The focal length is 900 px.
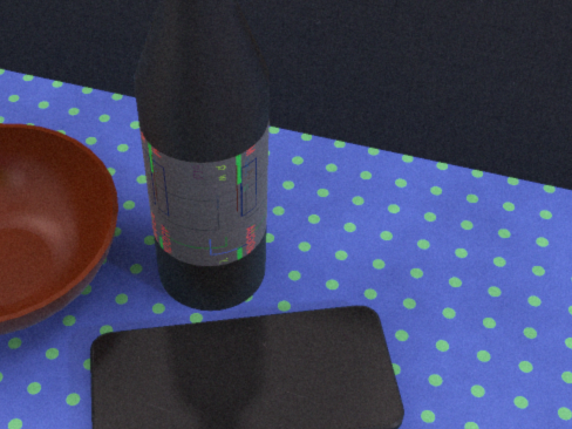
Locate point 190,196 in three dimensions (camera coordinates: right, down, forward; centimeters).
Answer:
(-4.4, -0.8, 41.5)

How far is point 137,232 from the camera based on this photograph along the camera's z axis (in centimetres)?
51.9

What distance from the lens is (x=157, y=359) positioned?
0.455 m

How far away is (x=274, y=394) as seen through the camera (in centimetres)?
44.4

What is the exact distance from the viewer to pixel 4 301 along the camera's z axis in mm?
480

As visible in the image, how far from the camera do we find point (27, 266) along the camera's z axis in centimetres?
49.5

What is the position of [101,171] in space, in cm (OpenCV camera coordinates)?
(-10.0, -2.3, 48.7)

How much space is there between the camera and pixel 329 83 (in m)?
0.806

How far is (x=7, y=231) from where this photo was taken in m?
0.511

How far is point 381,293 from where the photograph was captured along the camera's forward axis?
19.54 inches

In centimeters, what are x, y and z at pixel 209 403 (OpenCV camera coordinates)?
(-3.8, 9.3, 44.0)

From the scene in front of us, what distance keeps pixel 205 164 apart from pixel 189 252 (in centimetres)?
6.5

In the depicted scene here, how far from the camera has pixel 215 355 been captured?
457 millimetres
